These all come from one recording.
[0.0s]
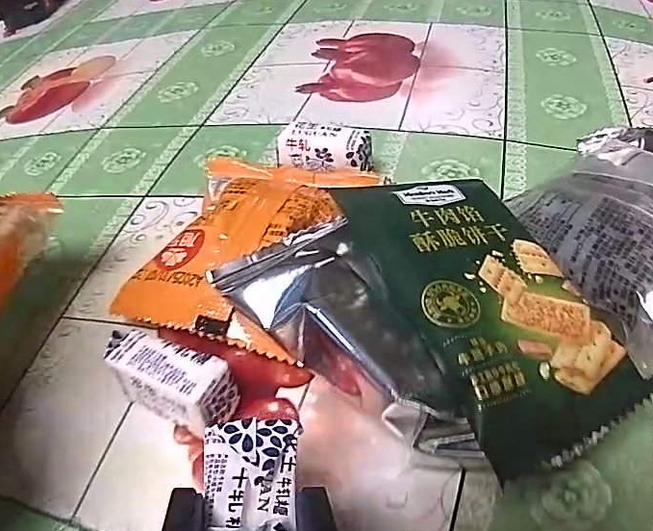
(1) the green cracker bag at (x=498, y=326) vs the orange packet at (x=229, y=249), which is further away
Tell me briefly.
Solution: The orange packet is further away.
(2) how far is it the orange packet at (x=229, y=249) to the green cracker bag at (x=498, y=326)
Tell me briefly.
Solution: That's roughly 8.2 centimeters.
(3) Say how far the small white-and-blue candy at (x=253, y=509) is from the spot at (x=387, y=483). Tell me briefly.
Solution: About 4.5 centimeters, straight-line.
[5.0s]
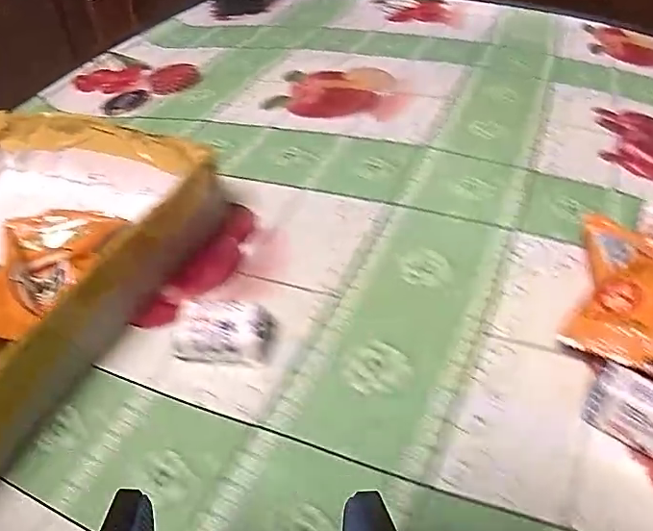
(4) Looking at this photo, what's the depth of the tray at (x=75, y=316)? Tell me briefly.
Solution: About 19.8 centimeters from the camera.
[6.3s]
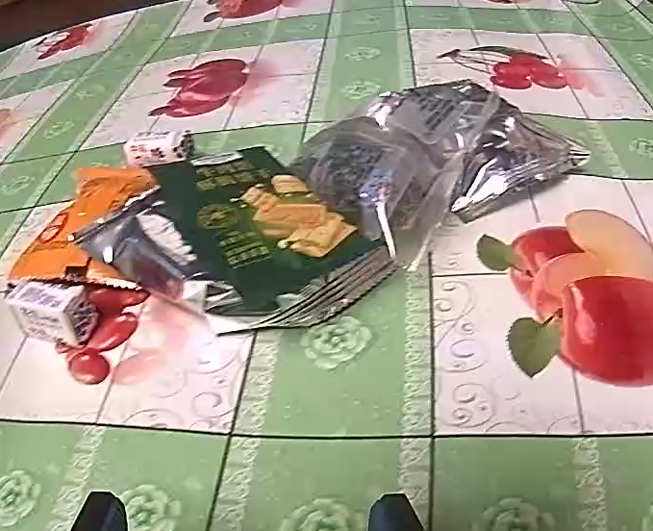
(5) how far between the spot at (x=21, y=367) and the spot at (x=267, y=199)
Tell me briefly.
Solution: The distance is about 11.3 centimeters.
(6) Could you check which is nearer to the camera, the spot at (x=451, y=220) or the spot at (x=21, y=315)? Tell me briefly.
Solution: Going with the spot at (x=21, y=315).
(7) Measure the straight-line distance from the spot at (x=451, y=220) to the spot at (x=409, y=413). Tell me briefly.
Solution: roughly 9.3 centimeters
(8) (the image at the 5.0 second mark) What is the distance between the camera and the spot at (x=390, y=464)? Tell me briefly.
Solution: 17.9 centimeters.
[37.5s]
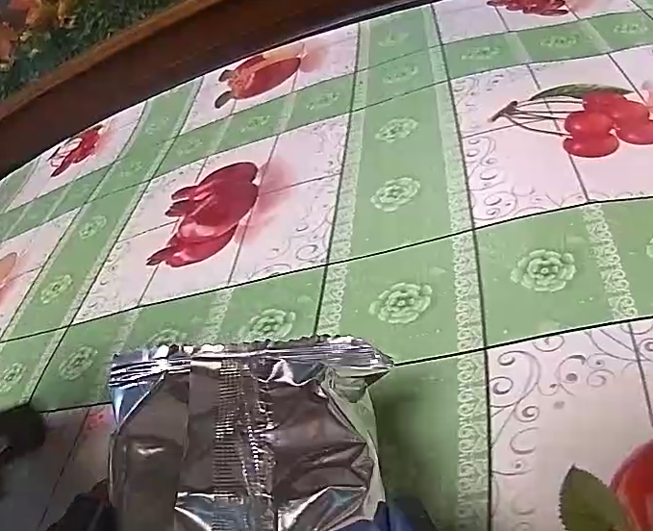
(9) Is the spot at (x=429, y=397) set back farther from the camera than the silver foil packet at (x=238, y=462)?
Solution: Yes
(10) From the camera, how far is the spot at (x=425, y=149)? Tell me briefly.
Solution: Looks like 27.6 centimeters.
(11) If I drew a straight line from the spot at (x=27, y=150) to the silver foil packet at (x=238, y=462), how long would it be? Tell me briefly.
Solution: It's about 140.1 centimeters.
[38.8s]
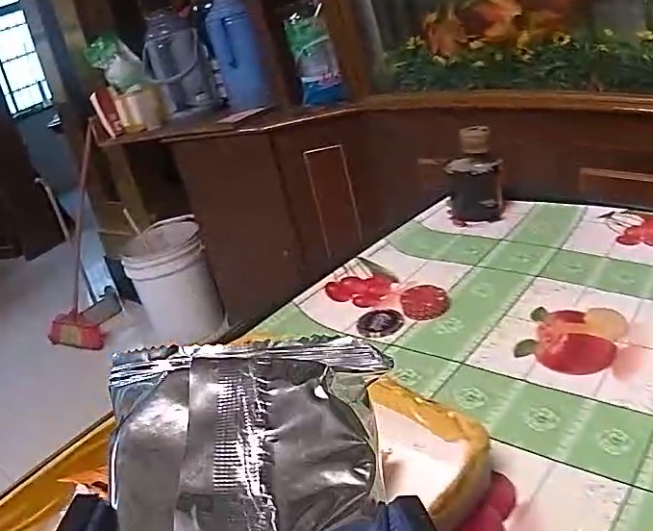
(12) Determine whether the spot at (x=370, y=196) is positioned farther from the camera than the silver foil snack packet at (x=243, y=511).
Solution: Yes
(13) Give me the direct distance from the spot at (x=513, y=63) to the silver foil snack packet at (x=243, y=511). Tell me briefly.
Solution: I get 130.6 centimeters.
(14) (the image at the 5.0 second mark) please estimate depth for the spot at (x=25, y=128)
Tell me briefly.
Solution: Looks like 31.4 centimeters.
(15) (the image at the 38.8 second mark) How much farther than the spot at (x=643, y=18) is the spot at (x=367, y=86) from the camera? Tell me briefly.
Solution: The gap is 43.9 centimeters.
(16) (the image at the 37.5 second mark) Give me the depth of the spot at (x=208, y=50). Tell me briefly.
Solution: I'd say 112.5 centimeters.
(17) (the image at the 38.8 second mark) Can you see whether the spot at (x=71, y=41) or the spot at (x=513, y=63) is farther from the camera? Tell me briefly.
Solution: My answer is the spot at (x=71, y=41).
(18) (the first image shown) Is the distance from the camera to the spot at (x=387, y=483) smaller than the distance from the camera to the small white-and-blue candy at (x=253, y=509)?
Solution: No
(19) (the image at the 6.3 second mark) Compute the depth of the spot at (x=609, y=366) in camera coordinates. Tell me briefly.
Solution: Somewhere near 17.4 centimeters.
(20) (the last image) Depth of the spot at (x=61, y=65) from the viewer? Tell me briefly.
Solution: The depth is 206.9 centimeters.
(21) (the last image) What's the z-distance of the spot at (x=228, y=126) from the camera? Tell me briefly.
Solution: It's about 155.5 centimeters away.
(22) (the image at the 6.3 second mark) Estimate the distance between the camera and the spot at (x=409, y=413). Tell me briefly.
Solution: Roughly 17.1 centimeters.
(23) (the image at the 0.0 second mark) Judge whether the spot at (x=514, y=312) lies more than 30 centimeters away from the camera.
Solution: No
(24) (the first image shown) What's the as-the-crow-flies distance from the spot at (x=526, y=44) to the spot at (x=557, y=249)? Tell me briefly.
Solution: Roughly 20.8 centimeters in a straight line.
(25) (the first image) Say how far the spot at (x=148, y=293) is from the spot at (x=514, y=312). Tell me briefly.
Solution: Looks like 10.5 centimeters.
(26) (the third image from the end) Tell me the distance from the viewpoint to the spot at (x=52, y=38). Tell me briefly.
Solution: 56.4 centimeters, roughly.
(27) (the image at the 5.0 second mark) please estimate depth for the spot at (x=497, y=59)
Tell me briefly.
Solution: 42.6 centimeters or so.
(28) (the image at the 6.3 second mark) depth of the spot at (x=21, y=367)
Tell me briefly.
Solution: About 20.2 centimeters from the camera.
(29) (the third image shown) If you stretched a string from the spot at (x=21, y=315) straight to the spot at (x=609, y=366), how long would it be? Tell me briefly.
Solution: The distance is about 20.9 centimeters.
